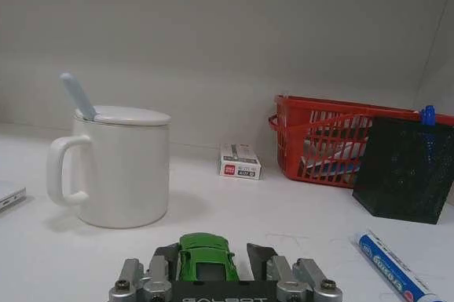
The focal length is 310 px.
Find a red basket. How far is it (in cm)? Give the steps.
Location: (321, 143)
Edges: (334, 186), (345, 102)
Size in pixels = sqrt((345 - 334)**2 + (186 - 102)**2) = 85 px
Physical size ~ 12.0 cm
Depth = focal length * physical size / size in pixels = 310 * 12.0 / 85 = 43.8 cm
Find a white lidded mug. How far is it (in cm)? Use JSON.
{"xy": [118, 166], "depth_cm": 24.7}
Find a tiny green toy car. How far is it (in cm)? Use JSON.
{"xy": [206, 257], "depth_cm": 19.4}
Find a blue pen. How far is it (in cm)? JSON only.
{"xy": [404, 285], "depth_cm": 20.5}
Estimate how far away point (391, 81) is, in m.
0.539
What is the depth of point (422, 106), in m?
0.516
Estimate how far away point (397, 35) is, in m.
0.516
